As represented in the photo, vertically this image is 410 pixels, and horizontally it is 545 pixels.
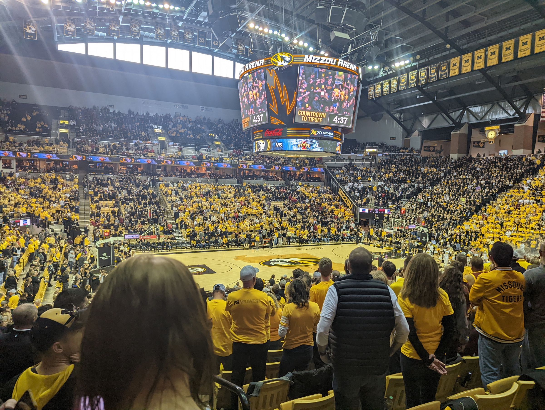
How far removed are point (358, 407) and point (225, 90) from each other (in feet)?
141

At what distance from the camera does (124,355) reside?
3.23ft

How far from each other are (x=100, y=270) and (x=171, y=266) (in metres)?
13.5

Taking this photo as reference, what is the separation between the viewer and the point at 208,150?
3809 cm

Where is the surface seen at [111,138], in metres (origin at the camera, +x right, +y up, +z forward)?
(-16.04, 6.68, 33.88)

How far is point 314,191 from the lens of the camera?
123 ft

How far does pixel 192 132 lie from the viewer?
40062mm

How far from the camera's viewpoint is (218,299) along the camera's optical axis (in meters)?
4.48

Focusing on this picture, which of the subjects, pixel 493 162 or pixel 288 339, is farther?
pixel 493 162

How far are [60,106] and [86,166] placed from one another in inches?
352

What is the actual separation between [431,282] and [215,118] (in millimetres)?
42853

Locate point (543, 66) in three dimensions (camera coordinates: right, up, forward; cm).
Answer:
(1969, 1008, 2464)

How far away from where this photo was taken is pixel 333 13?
1762 centimetres

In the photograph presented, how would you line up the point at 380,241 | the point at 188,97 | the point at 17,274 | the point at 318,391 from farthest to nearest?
the point at 188,97
the point at 380,241
the point at 17,274
the point at 318,391

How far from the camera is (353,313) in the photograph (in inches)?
108

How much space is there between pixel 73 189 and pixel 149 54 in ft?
59.3

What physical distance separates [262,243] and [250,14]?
54.9ft

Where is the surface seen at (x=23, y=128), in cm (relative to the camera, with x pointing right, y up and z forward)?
(-2217, 685, 3022)

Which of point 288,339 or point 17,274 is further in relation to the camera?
point 17,274

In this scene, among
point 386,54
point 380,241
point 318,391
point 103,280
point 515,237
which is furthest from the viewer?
point 386,54

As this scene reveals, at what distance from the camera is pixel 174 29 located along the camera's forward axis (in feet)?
82.1

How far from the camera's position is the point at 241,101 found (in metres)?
19.8

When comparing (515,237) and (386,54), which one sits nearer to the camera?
(515,237)
